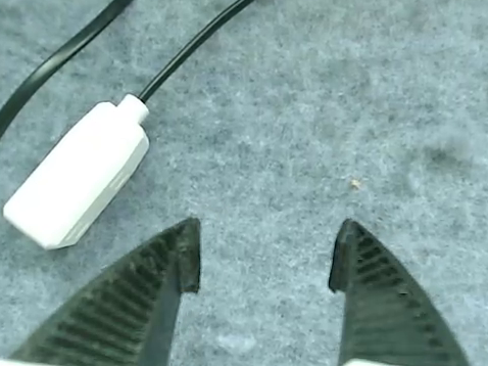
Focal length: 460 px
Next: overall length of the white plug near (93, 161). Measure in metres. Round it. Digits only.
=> 0.06
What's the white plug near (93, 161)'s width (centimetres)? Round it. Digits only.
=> 3
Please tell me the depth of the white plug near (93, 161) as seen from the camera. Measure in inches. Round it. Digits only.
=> 6
